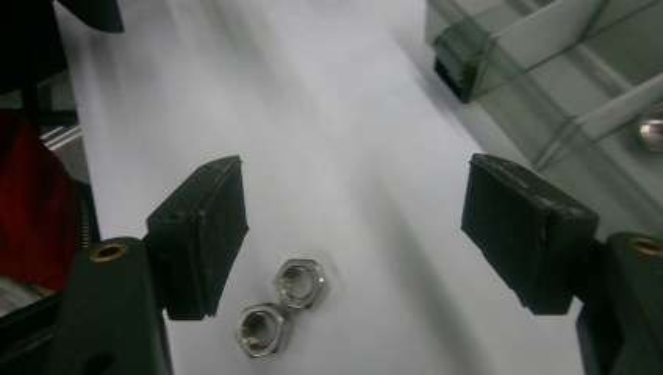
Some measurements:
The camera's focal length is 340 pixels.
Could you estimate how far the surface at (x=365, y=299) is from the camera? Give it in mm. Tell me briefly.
The camera is 150 mm from the surface at (x=365, y=299).
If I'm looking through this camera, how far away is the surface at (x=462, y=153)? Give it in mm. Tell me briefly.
It's about 167 mm away.
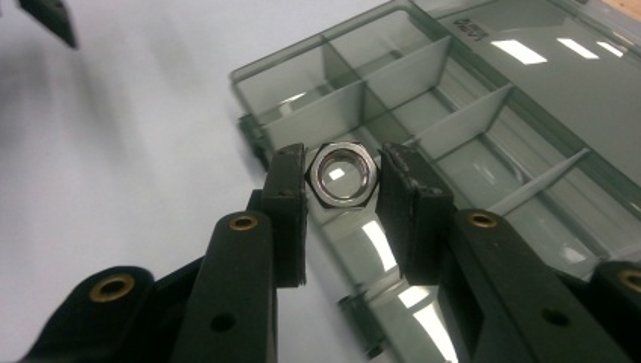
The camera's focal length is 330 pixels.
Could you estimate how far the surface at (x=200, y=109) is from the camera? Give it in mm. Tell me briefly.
The camera is 243 mm from the surface at (x=200, y=109).
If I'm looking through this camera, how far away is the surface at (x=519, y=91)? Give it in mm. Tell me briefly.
It's about 174 mm away.
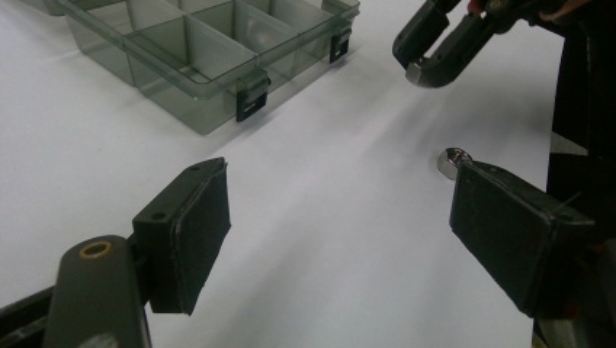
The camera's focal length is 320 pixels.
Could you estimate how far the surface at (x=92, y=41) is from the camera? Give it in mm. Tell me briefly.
The camera is 210 mm from the surface at (x=92, y=41).
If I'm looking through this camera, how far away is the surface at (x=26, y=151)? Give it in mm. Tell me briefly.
It's about 170 mm away.
